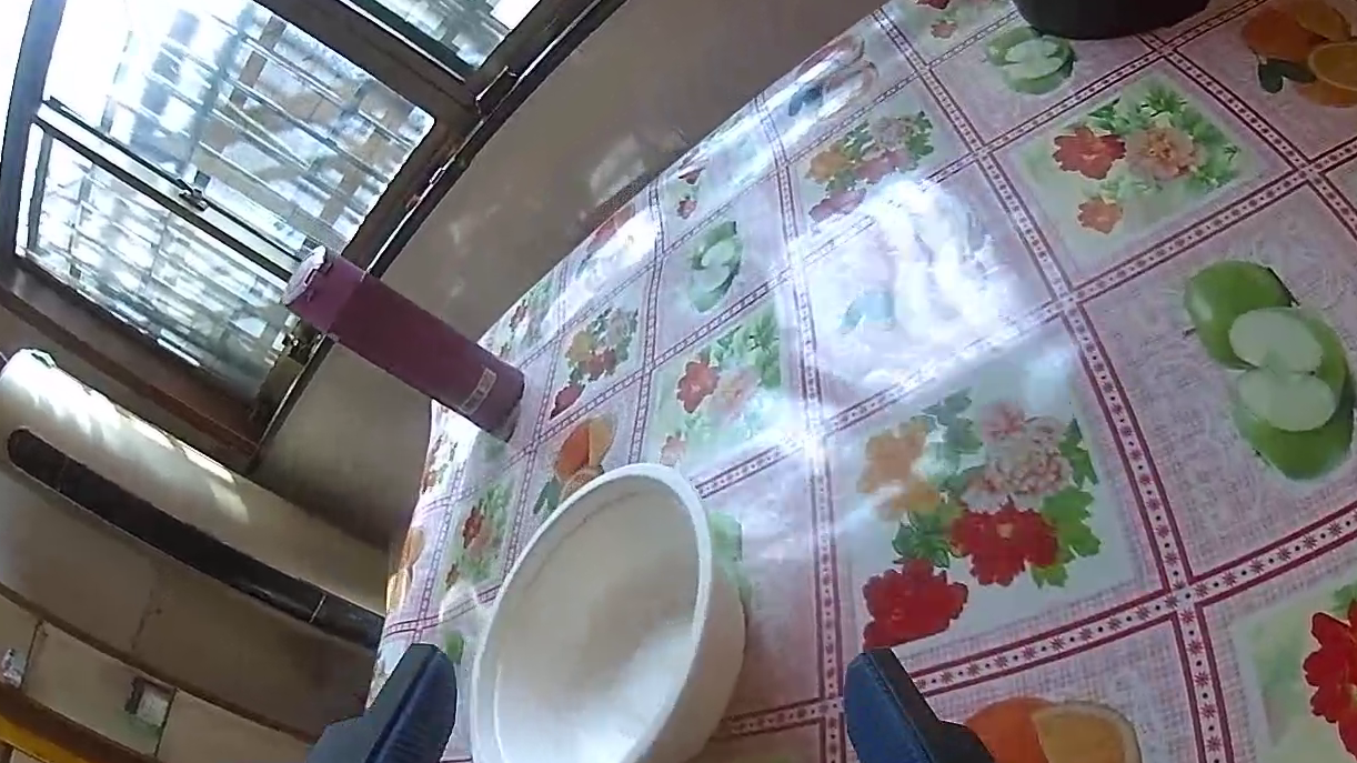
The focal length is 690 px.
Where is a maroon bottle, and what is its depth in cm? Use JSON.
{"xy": [350, 304], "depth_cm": 51.8}
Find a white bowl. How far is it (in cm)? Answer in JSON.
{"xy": [610, 655], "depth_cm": 32.8}
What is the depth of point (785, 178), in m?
0.429
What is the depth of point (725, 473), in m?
0.336
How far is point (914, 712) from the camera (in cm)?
9.1
